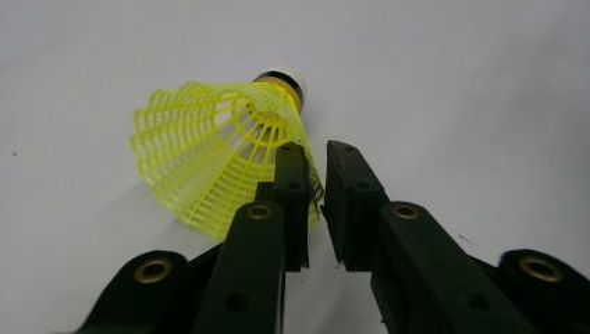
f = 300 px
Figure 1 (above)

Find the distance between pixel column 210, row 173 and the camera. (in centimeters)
It's about 12.0 cm away.
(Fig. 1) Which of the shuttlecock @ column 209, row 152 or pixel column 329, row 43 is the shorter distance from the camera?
Looks like the shuttlecock @ column 209, row 152.
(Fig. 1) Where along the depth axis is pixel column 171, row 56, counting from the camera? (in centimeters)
It's about 17.9 cm away.
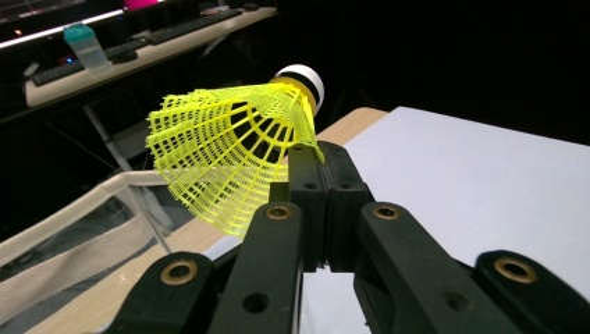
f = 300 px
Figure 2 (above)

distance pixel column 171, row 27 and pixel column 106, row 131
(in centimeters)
Just about 59.5 cm.
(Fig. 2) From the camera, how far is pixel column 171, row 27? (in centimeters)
147.8 cm, roughly.
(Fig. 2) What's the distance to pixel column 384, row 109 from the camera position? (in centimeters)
Approximately 143.2 cm.
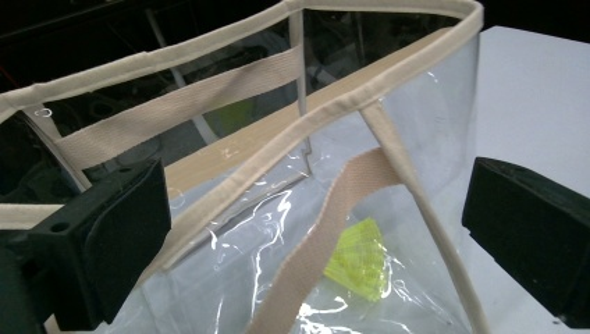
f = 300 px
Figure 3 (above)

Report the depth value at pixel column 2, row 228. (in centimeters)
Maybe 11.8 cm.
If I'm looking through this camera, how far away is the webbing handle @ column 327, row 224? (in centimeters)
I'd say 14.0 cm.
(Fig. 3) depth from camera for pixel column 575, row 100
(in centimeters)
I'd estimate 39.1 cm.
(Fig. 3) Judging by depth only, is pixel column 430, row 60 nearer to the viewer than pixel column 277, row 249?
Yep
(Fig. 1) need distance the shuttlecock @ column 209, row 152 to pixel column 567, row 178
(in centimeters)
It comes to 16.5 cm.
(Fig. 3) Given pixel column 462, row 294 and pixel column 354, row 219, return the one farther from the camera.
Farther: pixel column 354, row 219
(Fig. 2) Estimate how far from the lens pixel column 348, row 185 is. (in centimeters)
8.7 cm from the camera.
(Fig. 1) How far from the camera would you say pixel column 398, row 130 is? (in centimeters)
Somewhere near 15.4 cm.
